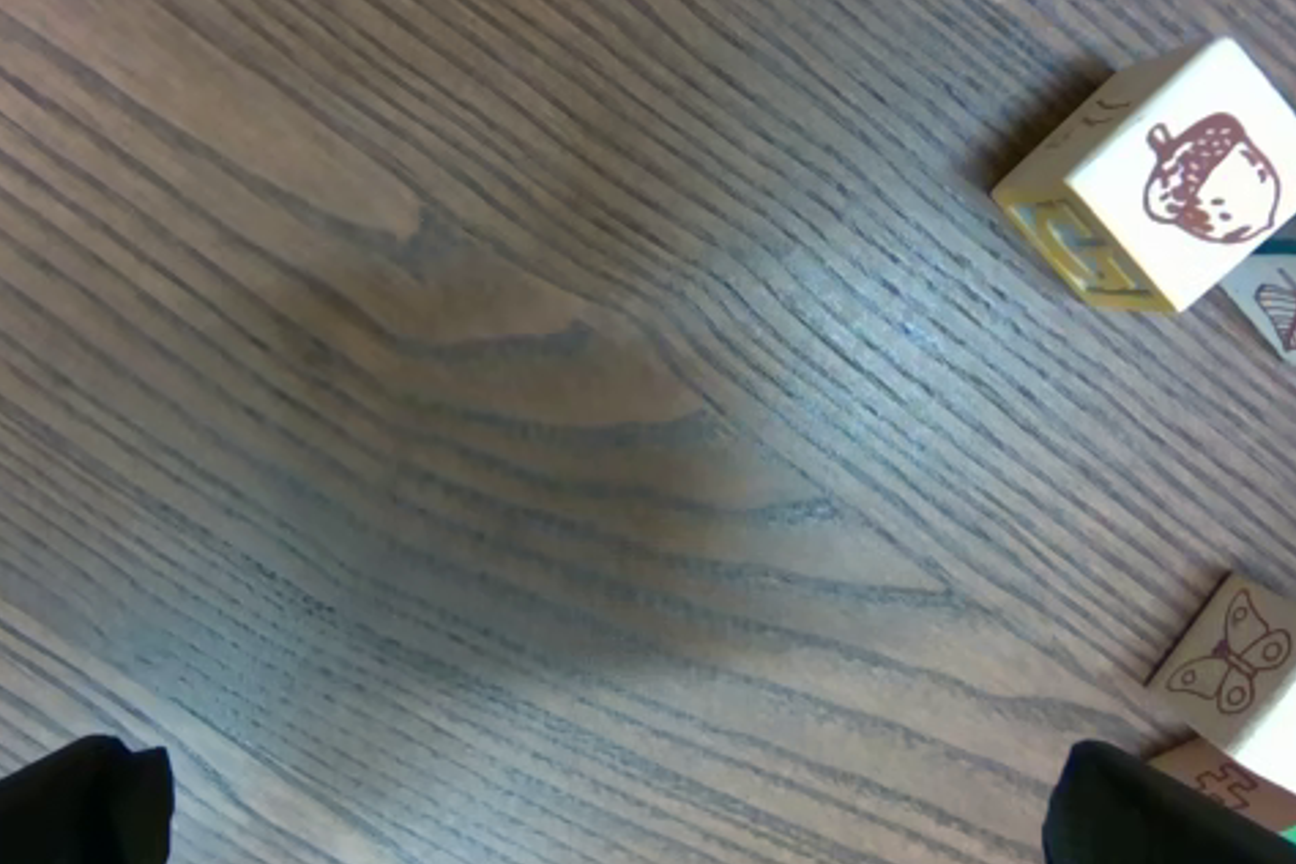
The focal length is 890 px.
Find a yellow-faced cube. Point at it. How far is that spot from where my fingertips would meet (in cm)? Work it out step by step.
Where the fingertips would meet: pixel (564, 792), depth ~ 9.5 cm
Yellow-faced cube: pixel (1182, 165), depth ~ 13.8 cm
Ahead = object depth - fingertip depth = 13.8 - 9.5 = 4.3 cm
Right of the fingertips ~ 9.6 cm
Down from the fingertips ~ -8.3 cm
Straight-line distance = sqrt(ahead**2 + right**2 + down**2) = sqrt(4.3**2 + 9.6**2 + (-8.3)**2) = 13.4 cm
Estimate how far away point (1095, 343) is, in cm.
17.5
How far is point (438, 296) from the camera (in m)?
0.176
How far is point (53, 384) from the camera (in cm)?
18.2
